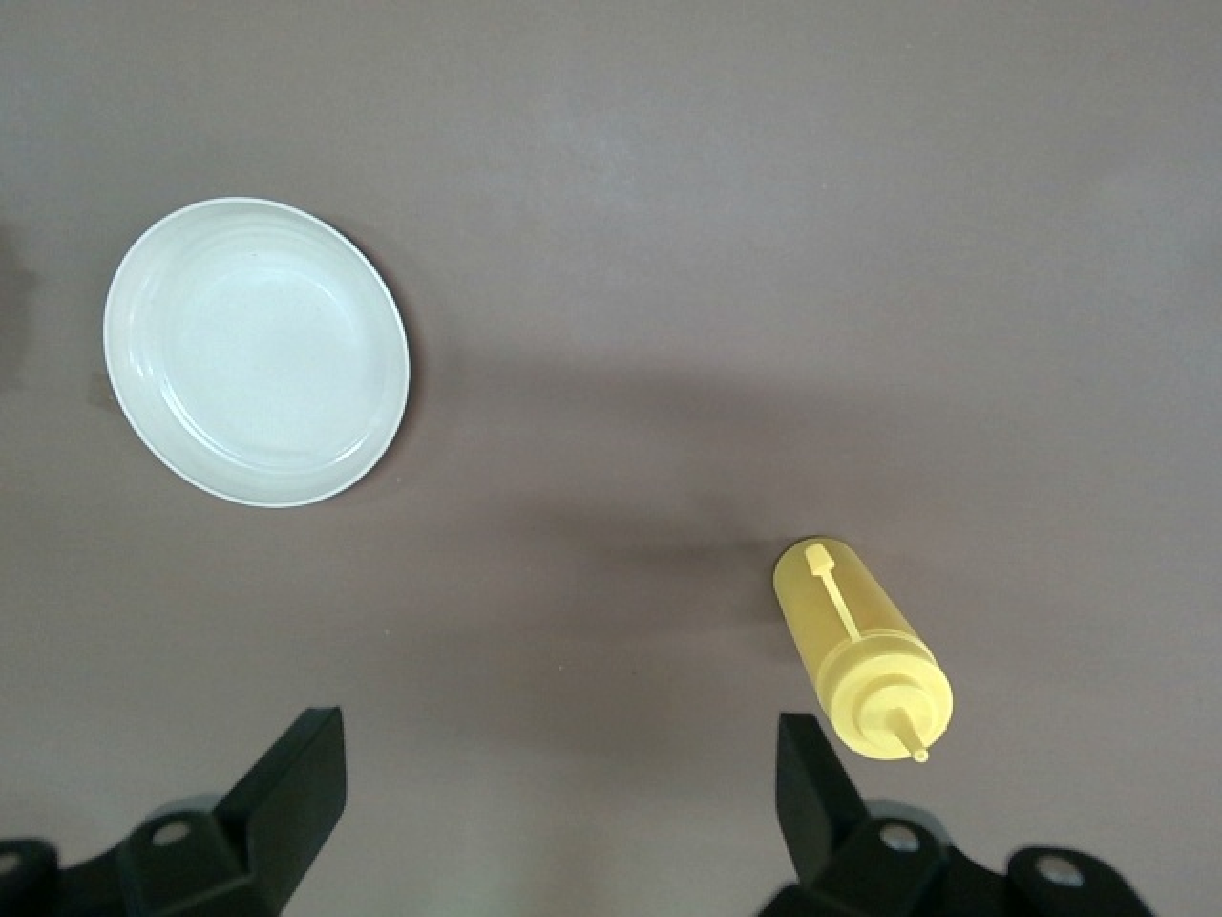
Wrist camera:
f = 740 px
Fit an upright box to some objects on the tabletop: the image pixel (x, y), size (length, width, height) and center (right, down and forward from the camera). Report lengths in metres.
white plate: [254, 350], [0.195, 0.193, 0.018], [-0.232, -0.067, 0.492] m

